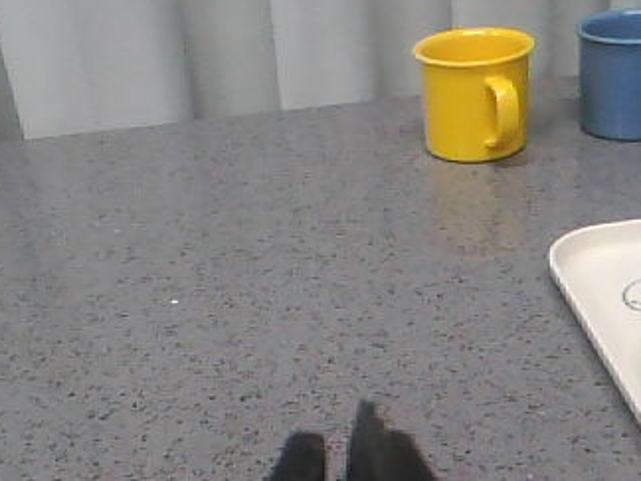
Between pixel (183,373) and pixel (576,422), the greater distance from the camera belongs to pixel (183,373).
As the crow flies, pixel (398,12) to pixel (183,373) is 15.8 in.
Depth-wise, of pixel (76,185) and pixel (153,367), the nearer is pixel (153,367).
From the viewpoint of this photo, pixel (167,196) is 24.8 in away.
